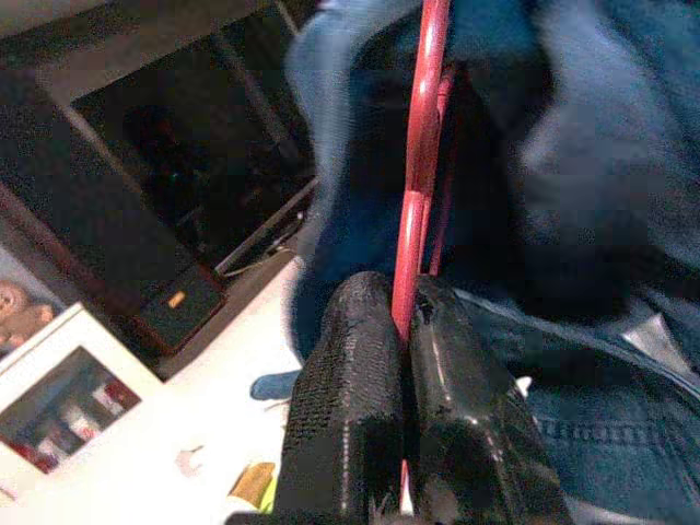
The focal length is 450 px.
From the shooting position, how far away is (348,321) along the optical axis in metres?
0.07

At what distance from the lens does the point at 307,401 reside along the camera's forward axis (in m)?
0.06

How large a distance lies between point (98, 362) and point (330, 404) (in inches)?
47.82

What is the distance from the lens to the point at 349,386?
6.1 centimetres

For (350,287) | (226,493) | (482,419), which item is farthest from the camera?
(226,493)

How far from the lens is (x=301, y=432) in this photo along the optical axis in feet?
0.20

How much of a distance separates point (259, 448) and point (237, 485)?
0.094ft

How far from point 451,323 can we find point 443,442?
19 millimetres

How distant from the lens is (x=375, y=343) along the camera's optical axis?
6.9cm

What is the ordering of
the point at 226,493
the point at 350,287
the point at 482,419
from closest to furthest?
the point at 482,419 < the point at 350,287 < the point at 226,493

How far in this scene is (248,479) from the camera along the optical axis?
309 millimetres

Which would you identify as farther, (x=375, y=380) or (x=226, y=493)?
(x=226, y=493)

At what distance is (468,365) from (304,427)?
25mm

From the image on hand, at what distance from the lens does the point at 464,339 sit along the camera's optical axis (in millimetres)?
69

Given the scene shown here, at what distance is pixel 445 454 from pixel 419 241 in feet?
0.12

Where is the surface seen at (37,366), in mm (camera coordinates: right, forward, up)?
(-726, 1019, -238)

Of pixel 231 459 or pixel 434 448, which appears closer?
pixel 434 448

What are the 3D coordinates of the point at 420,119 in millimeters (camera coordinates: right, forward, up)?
(11, 76, 24)

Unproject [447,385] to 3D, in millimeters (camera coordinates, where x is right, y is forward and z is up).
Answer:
(13, 62, -17)

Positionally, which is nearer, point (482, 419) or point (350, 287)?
point (482, 419)

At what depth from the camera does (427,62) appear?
0.243ft

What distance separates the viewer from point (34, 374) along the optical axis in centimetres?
101.5
